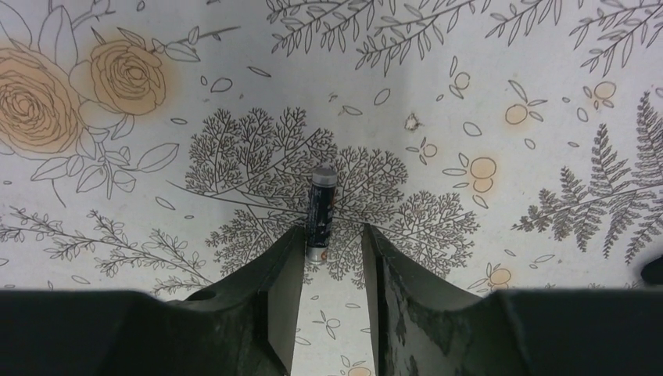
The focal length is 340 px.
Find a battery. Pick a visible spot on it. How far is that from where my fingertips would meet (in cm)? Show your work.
Where the fingertips would meet: at (332, 233), depth ~ 14.9 cm
Battery: at (323, 179), depth ~ 13.5 cm
Ahead = object depth - fingertip depth = 13.5 - 14.9 = -1.4 cm
Right of the fingertips ~ -0.4 cm
Down from the fingertips ~ -2.3 cm
Straight-line distance = sqrt(ahead**2 + right**2 + down**2) = sqrt((-1.4)**2 + (-0.4)**2 + (-2.3)**2) = 2.7 cm
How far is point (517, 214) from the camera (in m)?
0.150
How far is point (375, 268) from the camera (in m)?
0.120
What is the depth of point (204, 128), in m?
0.131
